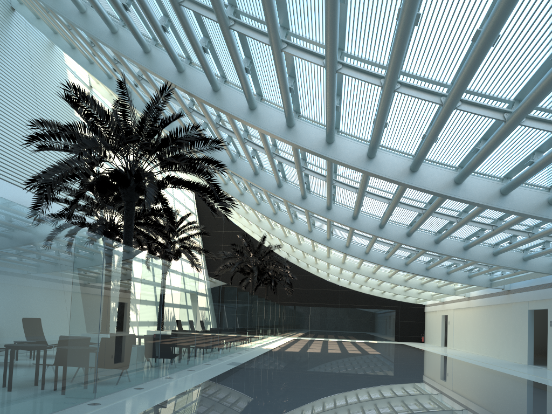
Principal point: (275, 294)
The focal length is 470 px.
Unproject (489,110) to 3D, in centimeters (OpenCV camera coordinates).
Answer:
(321, -277, 708)

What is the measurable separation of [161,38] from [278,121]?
2.87 m

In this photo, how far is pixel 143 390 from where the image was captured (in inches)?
344

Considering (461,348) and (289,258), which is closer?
(461,348)

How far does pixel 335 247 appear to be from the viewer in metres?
22.3

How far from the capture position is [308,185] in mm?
16006

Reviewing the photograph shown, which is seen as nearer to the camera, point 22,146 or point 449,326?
point 22,146

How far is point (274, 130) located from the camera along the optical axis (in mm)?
10428

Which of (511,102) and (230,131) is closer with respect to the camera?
(511,102)

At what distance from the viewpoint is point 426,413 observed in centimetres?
785

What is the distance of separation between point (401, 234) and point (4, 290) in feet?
42.9

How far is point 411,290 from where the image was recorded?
3366cm

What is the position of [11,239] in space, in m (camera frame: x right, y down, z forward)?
(-3.08, -0.64, 5.47)

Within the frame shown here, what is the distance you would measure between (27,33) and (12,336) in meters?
18.7

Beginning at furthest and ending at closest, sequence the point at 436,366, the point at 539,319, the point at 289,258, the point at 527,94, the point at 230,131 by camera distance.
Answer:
the point at 289,258 → the point at 539,319 → the point at 436,366 → the point at 230,131 → the point at 527,94

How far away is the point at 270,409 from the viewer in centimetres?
756

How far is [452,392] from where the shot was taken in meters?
10.5

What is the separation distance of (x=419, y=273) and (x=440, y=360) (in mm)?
4092

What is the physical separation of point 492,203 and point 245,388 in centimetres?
646

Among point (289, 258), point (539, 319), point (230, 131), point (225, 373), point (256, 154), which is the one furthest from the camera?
point (289, 258)

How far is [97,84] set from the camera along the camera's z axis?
949 inches

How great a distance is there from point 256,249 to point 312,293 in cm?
1278

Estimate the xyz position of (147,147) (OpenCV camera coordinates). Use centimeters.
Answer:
(-274, -313, 1001)
